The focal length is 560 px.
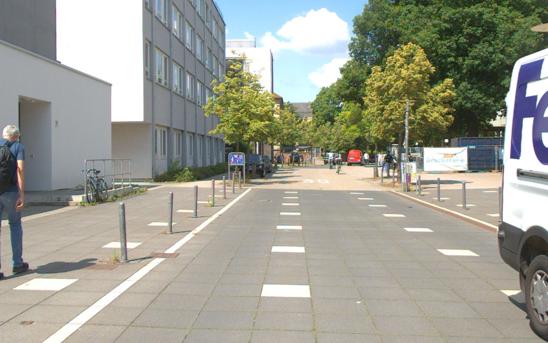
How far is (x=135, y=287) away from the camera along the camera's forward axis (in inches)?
262

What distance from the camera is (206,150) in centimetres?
4978

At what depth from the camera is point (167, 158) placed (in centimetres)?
3566

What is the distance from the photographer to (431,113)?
28.2m

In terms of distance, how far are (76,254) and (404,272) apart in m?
4.98

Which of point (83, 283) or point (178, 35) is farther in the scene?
point (178, 35)

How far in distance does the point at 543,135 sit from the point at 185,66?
37.1m

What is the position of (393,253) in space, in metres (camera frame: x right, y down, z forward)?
(1.95, 1.27, 9.25)

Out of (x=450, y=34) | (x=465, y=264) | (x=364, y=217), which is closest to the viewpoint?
(x=465, y=264)

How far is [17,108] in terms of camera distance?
53.8 ft

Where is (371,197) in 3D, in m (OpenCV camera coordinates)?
(3.75, 0.96, 21.88)

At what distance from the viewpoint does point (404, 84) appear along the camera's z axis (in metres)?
28.3

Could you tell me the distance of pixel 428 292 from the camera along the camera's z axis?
21.8 feet

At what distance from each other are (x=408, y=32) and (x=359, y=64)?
9.28 m

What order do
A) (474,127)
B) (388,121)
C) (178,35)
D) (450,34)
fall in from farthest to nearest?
(474,127), (450,34), (178,35), (388,121)

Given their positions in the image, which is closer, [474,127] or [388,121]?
[388,121]

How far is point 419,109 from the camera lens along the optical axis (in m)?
28.2

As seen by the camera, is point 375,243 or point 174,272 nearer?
point 174,272

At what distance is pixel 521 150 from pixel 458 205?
13301 millimetres

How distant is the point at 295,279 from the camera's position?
23.8 ft

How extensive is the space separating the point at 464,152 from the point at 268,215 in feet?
106

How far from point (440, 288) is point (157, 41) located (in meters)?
28.3

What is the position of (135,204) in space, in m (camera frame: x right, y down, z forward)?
(-4.36, 0.97, 17.75)
